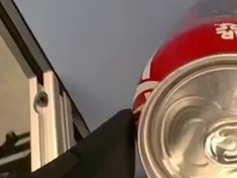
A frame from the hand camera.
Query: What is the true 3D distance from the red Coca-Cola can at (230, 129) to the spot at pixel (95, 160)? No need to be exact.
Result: 4 centimetres
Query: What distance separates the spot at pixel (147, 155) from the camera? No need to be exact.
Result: 9 centimetres
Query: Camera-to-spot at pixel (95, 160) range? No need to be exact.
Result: 7 centimetres
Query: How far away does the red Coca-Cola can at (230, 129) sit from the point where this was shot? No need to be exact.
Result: 9 centimetres
